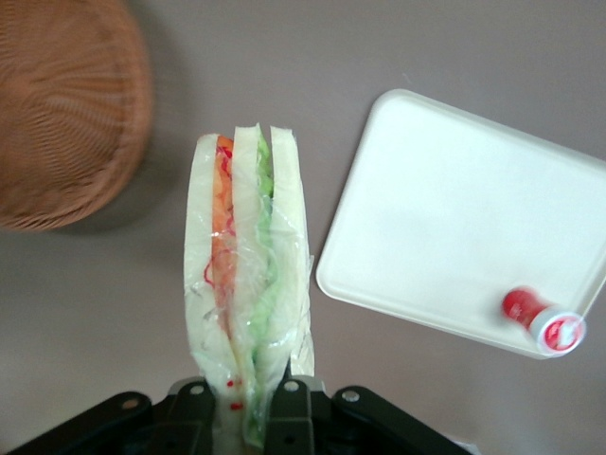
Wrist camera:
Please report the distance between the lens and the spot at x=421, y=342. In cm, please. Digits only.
50.8
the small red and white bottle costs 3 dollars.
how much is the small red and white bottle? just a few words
3 dollars
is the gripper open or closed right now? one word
closed
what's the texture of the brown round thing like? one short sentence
it has a woven, wicker-like texture.
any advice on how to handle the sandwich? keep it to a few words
grip gently, don't squash it
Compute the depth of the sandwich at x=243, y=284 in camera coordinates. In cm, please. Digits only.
11.9
